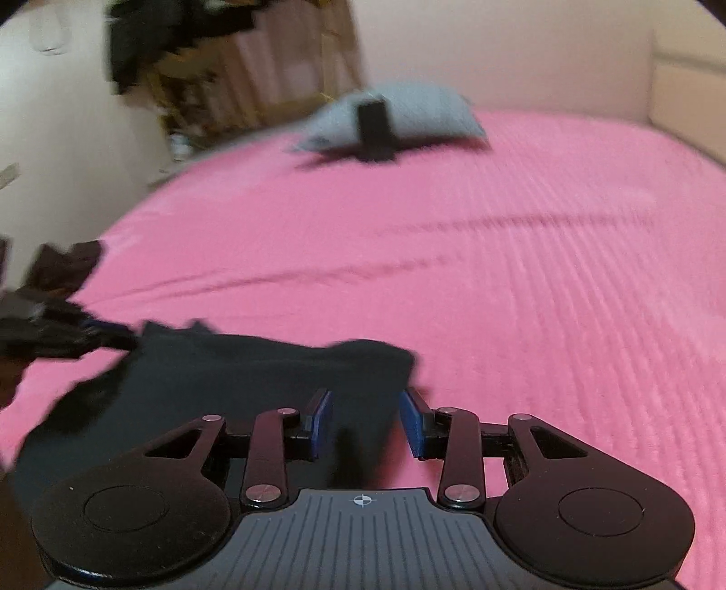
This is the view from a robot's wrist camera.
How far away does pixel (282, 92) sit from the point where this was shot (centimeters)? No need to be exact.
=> 167
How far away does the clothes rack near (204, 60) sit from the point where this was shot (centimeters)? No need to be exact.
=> 145
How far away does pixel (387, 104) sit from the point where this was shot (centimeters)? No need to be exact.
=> 68
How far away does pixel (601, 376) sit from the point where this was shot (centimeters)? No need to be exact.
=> 21
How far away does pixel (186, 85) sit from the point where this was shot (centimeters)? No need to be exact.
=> 167
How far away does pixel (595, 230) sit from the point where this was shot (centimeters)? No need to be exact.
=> 35
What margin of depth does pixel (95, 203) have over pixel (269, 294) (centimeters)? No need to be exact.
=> 115
